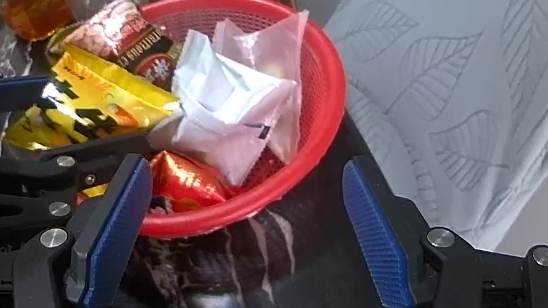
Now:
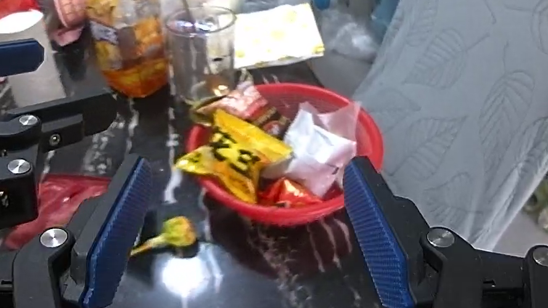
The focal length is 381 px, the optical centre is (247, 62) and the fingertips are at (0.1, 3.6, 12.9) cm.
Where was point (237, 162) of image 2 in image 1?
[73, 130]
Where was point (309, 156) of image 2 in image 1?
[207, 112]
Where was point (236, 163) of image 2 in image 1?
[72, 132]
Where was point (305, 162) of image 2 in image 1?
[200, 123]
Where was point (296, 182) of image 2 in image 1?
[189, 158]
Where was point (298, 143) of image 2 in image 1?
[190, 90]
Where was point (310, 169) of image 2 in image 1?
[211, 135]
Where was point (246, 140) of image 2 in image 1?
[103, 90]
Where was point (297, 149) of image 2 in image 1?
[187, 100]
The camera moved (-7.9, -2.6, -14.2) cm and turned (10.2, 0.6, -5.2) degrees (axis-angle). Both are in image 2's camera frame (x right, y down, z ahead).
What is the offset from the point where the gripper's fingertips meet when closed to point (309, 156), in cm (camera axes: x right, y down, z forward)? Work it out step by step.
Match in image 1: (207, 112)
Lens distortion: small
Without the rotation = (207, 112) rotated by (-10.2, -0.6, 5.2) degrees = (194, 179)
Disparity in x = 194 - 309 = -115 px
Pixels from centre = 194 - 247 = -53 px
Depth = (focal length * move right - pixels from centre * move ahead) / disparity = (381 * (-7.9) - (-53) * (-14.2)) / (-115) = (-3009.9 - 752.6) / (-115) = -3762.5 / (-115) = 32.7 cm
Right of the camera ~ 5.5 cm
Down from the camera ~ 8.3 cm
From the fingertips = (right, down, depth) - fingertips = (5.5, 8.3, 32.7) - (0.1, 3.6, 12.9) = (5.4, 4.7, 19.8) cm
Between the fingers? no
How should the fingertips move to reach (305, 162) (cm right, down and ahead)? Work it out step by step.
Match in image 1: (200, 123)
Lens distortion: small
Without the rotation = (200, 123) rotated by (-10.2, -0.6, 5.2) degrees = (185, 190)
Disparity in x = 185 - 305 = -120 px
Pixels from centre = 185 - 247 = -62 px
Depth = (focal length * move right - pixels from centre * move ahead) / disparity = (381 * (-7.9) - (-62) * (-14.2)) / (-120) = (-3009.9 - 880.4) / (-120) = -3890.3 / (-120) = 32.4 cm
Right of the camera ~ 5.1 cm
Down from the camera ~ 8.8 cm
From the fingertips = (right, down, depth) - fingertips = (5.1, 8.8, 32.4) - (0.1, 3.6, 12.9) = (5.0, 5.2, 19.5) cm
Between the fingers? no
